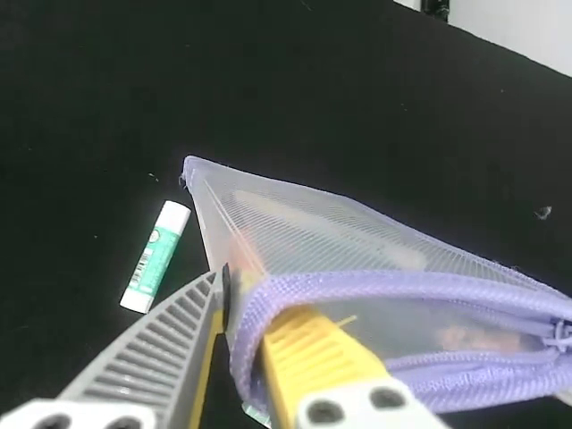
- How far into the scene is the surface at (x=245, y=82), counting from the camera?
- Estimated at 349 mm.
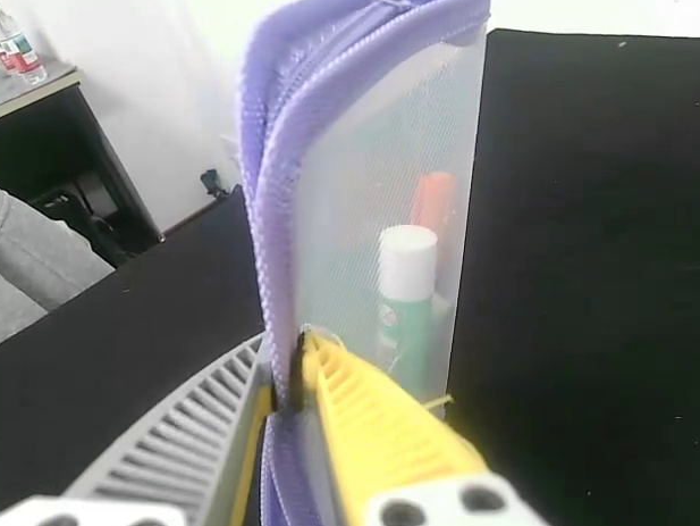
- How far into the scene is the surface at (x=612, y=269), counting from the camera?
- Estimated at 326 mm.
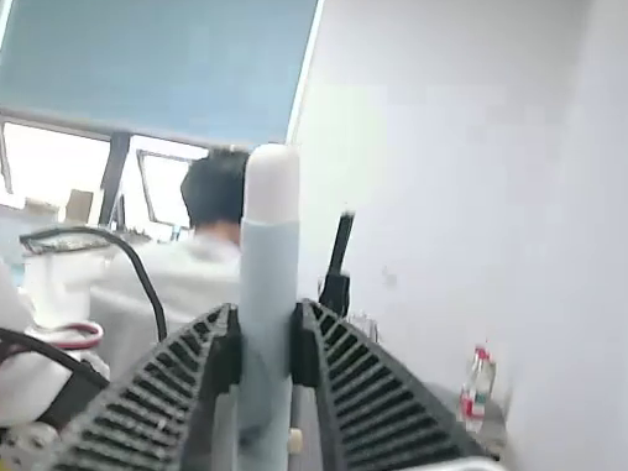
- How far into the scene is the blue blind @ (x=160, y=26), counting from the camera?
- Estimated at 2326 mm.
